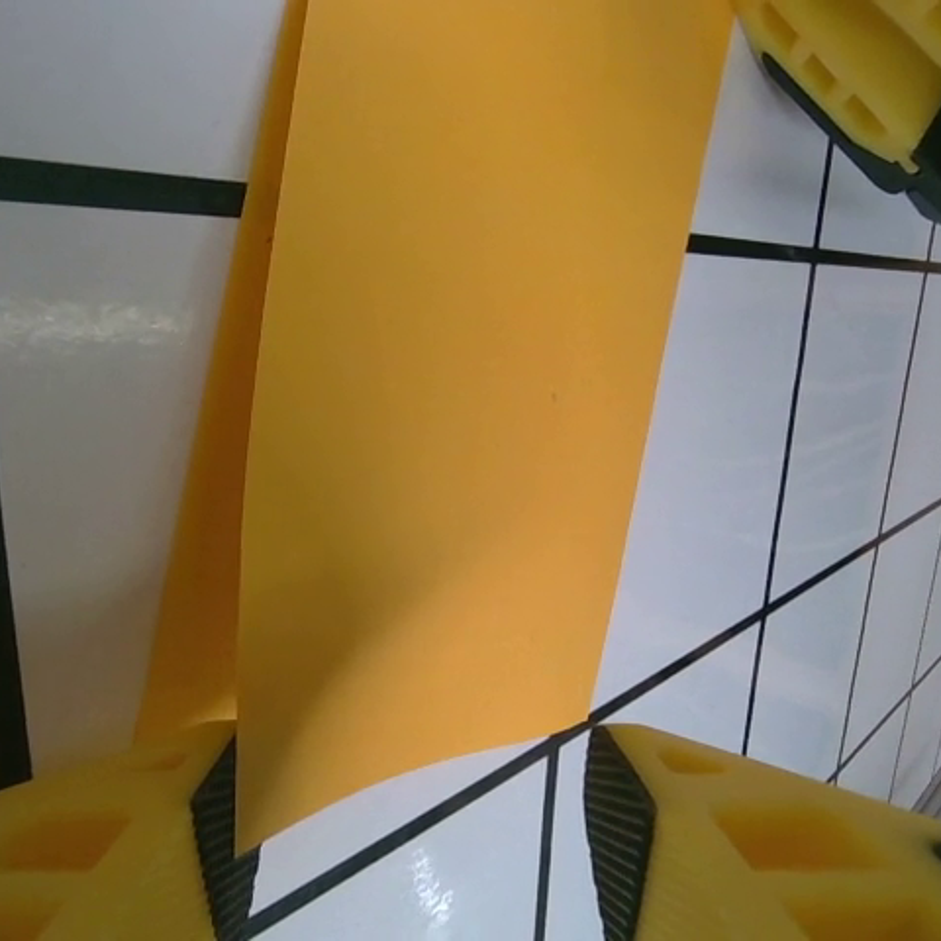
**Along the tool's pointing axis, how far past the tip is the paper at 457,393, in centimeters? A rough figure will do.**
Around 4 cm.

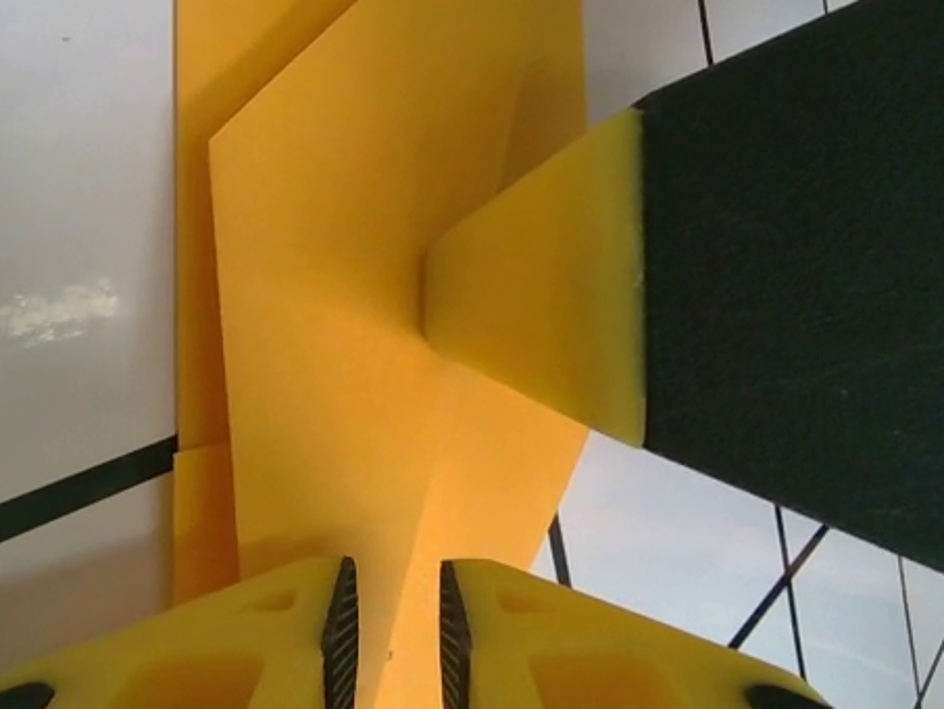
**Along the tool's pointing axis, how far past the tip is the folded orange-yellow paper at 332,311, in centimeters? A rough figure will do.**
Around 3 cm.

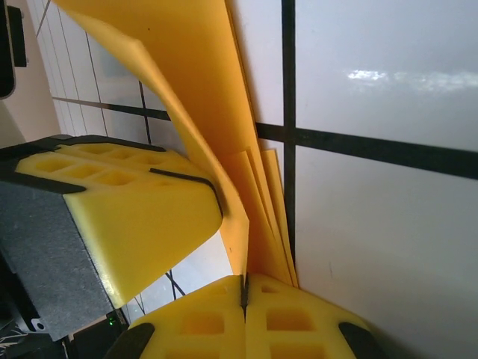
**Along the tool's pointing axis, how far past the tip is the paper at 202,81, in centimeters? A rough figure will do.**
Around 2 cm.

